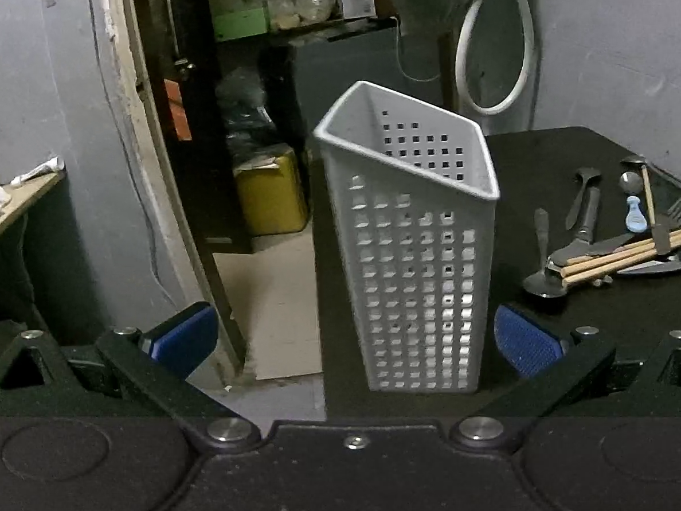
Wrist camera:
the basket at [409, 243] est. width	3.1 in
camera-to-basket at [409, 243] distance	8.1 in
